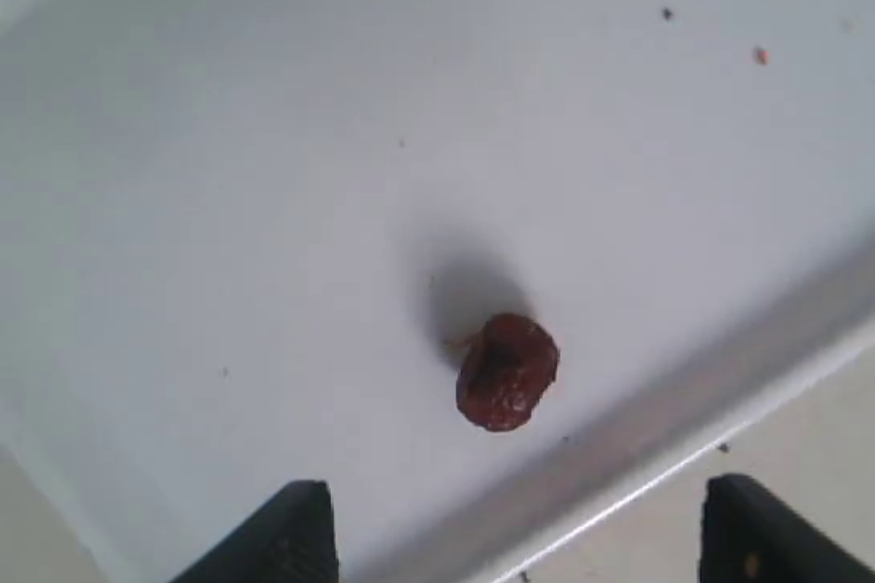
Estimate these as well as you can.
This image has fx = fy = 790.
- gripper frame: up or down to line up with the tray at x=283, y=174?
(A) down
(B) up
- (B)
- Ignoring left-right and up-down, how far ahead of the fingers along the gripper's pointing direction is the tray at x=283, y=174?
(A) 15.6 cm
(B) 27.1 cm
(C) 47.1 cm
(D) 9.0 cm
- (D)
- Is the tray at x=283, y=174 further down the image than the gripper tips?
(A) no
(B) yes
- (A)
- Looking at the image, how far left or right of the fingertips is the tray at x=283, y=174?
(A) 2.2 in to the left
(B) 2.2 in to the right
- (A)
